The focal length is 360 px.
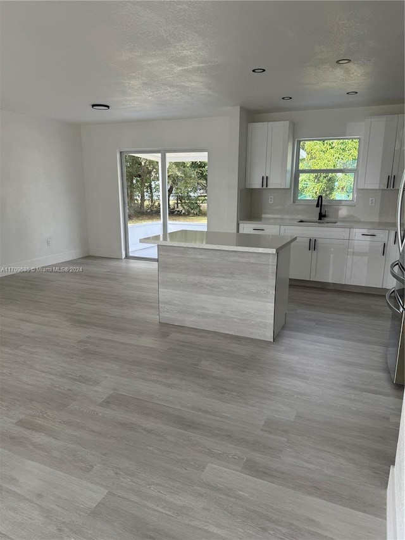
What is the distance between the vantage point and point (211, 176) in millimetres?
5922

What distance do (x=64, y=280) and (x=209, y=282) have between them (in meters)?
2.98

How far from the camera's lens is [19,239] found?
19.1ft

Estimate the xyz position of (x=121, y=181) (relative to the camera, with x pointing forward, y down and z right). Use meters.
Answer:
(6.79, -1.68, -1.53)

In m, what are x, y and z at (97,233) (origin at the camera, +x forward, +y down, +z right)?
(7.20, -0.73, -2.11)

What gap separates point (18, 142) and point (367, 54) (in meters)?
5.03

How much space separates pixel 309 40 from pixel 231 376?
8.82 feet

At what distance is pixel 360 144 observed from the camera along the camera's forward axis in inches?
197

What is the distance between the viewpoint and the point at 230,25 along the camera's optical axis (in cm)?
253

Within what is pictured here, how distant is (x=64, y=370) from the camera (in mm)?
2838

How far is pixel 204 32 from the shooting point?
105 inches

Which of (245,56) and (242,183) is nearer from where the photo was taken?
(245,56)

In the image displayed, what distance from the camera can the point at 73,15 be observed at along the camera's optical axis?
2.42 m

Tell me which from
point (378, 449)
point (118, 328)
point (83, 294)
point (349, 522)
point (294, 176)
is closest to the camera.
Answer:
point (349, 522)

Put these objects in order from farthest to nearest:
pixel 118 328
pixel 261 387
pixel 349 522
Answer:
pixel 118 328
pixel 261 387
pixel 349 522

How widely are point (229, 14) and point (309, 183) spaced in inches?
139

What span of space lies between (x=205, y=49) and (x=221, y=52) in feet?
0.48

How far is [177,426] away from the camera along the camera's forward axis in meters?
2.17

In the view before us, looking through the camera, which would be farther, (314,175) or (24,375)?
(314,175)

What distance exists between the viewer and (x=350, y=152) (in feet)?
17.2

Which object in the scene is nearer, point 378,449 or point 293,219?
point 378,449

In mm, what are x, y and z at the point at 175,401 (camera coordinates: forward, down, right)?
(2434, 892, -183)

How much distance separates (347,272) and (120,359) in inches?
133
